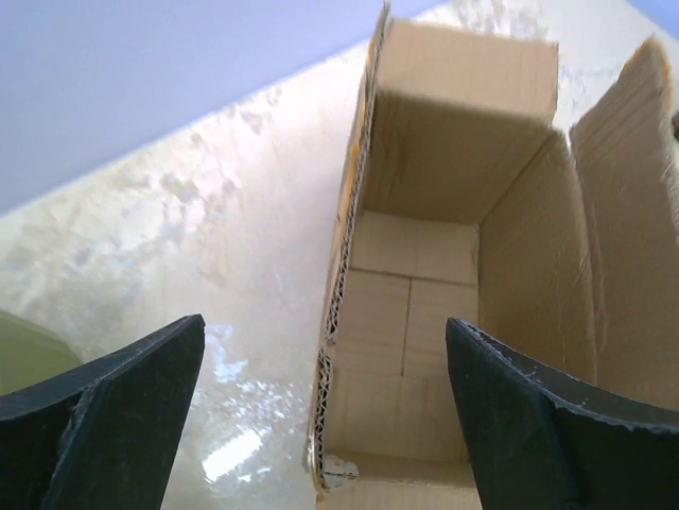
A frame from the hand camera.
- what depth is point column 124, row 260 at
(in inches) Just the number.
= 17.1
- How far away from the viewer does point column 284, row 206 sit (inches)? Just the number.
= 18.4
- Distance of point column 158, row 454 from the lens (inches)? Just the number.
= 4.4
